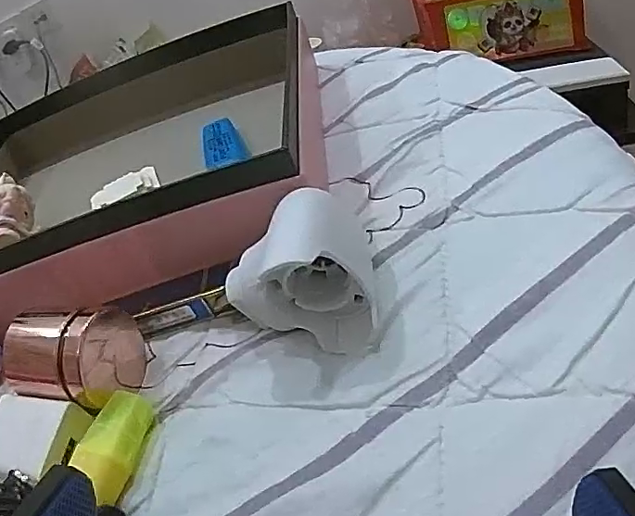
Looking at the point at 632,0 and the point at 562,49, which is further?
the point at 632,0

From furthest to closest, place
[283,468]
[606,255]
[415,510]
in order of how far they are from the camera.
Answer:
[606,255], [283,468], [415,510]

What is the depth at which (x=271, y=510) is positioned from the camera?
0.176 meters

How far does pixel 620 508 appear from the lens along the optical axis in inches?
3.39

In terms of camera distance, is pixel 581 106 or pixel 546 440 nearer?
pixel 546 440

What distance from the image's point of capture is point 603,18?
1.185 m

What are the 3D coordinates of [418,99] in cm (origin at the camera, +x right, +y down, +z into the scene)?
(6.3, -10.1, 34.9)

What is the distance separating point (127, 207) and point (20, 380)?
0.298 ft

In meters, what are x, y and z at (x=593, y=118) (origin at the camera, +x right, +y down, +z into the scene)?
(0.524, -0.278, 0.984)

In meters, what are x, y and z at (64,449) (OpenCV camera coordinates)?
(-0.104, 0.076, 0.207)

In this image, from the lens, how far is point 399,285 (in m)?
0.237

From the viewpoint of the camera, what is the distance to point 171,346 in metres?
0.254

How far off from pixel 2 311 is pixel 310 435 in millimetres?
192

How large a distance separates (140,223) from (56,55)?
1.210 metres

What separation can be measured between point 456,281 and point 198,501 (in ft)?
0.435

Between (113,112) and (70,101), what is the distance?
0.134 ft

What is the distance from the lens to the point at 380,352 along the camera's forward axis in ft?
0.702

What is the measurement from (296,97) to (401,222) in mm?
82

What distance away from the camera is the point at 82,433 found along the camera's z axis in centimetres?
21.4

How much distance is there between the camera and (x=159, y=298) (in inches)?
10.27

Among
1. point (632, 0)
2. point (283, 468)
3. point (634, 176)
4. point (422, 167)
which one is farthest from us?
point (632, 0)

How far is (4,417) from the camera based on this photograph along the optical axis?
22.4 cm

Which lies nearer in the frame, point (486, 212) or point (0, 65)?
point (486, 212)
